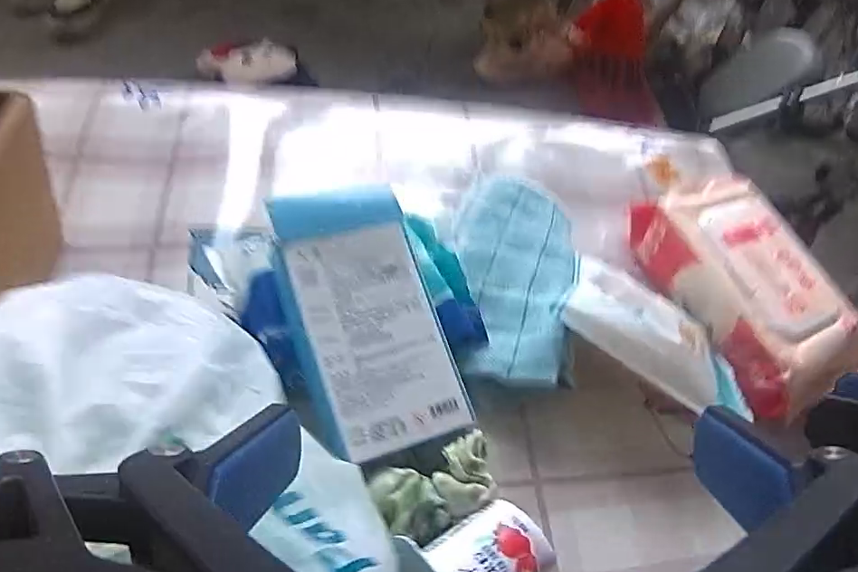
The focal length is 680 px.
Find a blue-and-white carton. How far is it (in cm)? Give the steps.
Pixel: (366, 328)
Endpoints: (314, 195), (404, 449)
Apparent size = √((404 − 314)² + (449 − 195)²) = 269 px
True size ≈ 12.4 cm
Distance = focal length × true size / apparent size = 680 × 12.4 / 269 = 31.3 cm
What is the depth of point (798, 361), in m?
0.400
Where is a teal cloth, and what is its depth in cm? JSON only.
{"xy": [519, 264], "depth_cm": 40.9}
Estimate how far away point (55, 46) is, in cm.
103.9
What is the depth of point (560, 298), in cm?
39.8
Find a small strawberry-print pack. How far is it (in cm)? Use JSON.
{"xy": [492, 554], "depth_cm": 26.6}
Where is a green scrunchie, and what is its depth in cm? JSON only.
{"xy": [445, 481], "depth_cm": 29.4}
